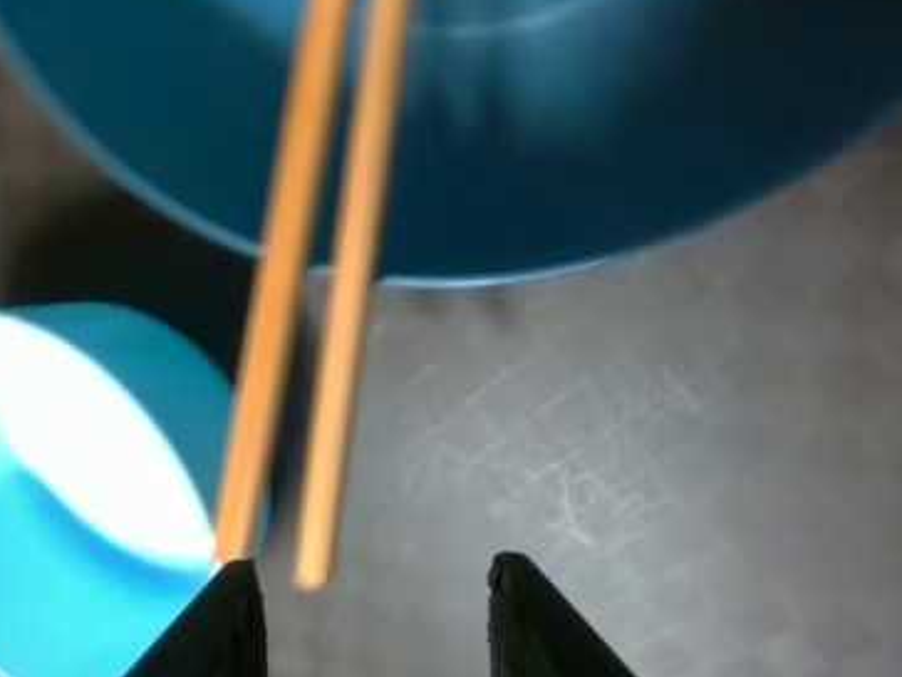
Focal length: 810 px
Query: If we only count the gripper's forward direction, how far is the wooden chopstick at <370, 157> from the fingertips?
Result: Around 2.6 in
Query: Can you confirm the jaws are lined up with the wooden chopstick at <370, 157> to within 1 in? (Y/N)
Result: N
